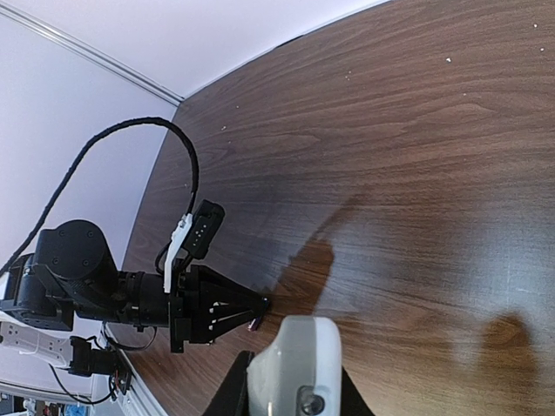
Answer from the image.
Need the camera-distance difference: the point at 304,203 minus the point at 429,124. 8.3 centimeters.
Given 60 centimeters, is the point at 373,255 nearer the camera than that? Yes.
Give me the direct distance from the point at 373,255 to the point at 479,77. 20.9 centimeters.
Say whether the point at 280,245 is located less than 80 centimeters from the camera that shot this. Yes.
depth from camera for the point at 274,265 33.8 centimeters.
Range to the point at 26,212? 58.8 centimeters.
